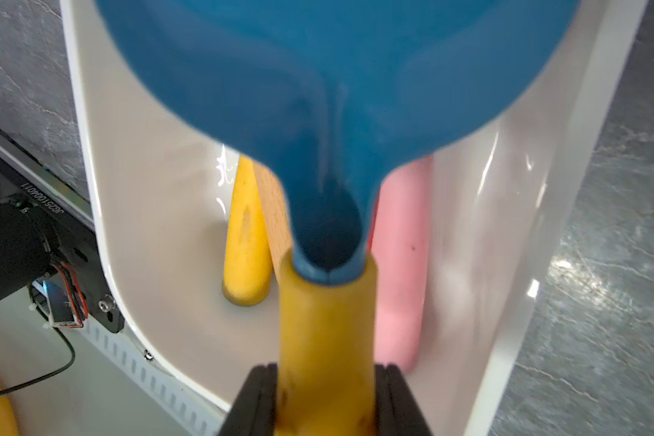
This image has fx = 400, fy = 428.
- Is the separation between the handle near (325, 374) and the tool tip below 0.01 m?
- no
